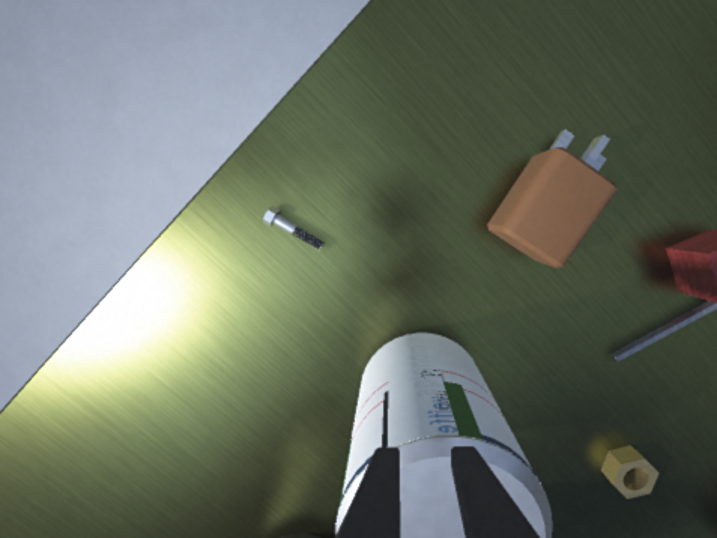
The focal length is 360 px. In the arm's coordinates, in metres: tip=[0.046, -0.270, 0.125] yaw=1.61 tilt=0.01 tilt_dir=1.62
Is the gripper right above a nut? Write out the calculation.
Nut: pixel (635, 478)
Going straight down, the gripper lands at: (407, 329)
Offset right in the image ≈ 0.148 m
Offset up in the image ≈ -0.102 m
Image right, in the arm's axes = (cos(yaw), sin(yaw)) = (cos(1.61), sin(1.61)) = (-0.039, 0.999)
Image up, in the arm's axes = (-sin(yaw), cos(yaw)) = (-0.999, -0.039)
Move = offset right · image right + offset up · image up = 0.148 · (-0.039, 0.999) + (-0.102) · (-0.999, -0.039) = (0.096, 0.152) m
New position = tip + move = (0.046, -0.270) + (0.096, 0.152) = (0.142, -0.118) m
Length of the move = √(0.096² + 0.152²) = 0.180 m
Lined up (within 0.02 m)? 0.180 ≥ 0.02, so no
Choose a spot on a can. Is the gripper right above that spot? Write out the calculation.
Can: pixel (426, 423)
Going straight down, the gripper lands at: (407, 329)
Offset right in the image ≈ 0.002 m
Offset up in the image ≈ -0.001 m
Image right, in the arm's axes = (cos(yaw), sin(yaw)) = (cos(1.61), sin(1.61)) = (-0.039, 0.999)
Image up, in the arm's axes = (-sin(yaw), cos(yaw)) = (-0.999, -0.039)
Move = offset right · image right + offset up · image up = 0.002 · (-0.039, 0.999) + (-0.001) · (-0.999, -0.039) = (0.001, 0.002) m
New position = tip + move = (0.046, -0.270) + (0.001, 0.002) = (0.047, -0.268) m
Length of the move = √(0.001² + 0.002²) = 0.002 m
Lined up (within 0.02 m)? 0.002 < 0.02, so yes
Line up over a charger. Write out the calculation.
Charger: pixel (555, 202)
Going straight down, the gripper lands at: (407, 329)
Offset right in the image ≈ 0.069 m
Offset up in the image ≈ 0.075 m
Image right, in the arm's axes = (cos(yaw), sin(yaw)) = (cos(1.61), sin(1.61)) = (-0.039, 0.999)
Image up, in the arm's axes = (-sin(yaw), cos(yaw)) = (-0.999, -0.039)
Move = offset right · image right + offset up · image up = 0.069 · (-0.039, 0.999) + 0.075 · (-0.999, -0.039) = (-0.078, 0.066) m
New position = tip + move = (0.046, -0.270) + (-0.078, 0.066) = (-0.032, -0.204) m
Length of the move = √((-0.078)² + 0.066²) = 0.102 m
Already lined up (within 0.02 m)? 0.102 ≥ 0.02, so no
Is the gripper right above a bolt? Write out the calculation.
Bolt: pixel (290, 227)
Going straight down, the gripper lands at: (407, 329)
Offset right in the image ≈ -0.066 m
Offset up in the image ≈ 0.063 m
Image right, in the arm's axes = (cos(yaw), sin(yaw)) = (cos(1.61), sin(1.61)) = (-0.039, 0.999)
Image up, in the arm's axes = (-sin(yaw), cos(yaw)) = (-0.999, -0.039)
Move = offset right · image right + offset up · image up = -0.066 · (-0.039, 0.999) + 0.063 · (-0.999, -0.039) = (-0.060, -0.068) m
New position = tip + move = (0.046, -0.270) + (-0.060, -0.068) = (-0.014, -0.338) m
Length of the move = √((-0.060)² + (-0.068)²) = 0.091 m
Lined up (within 0.02 m)? 0.091 ≥ 0.02, so no
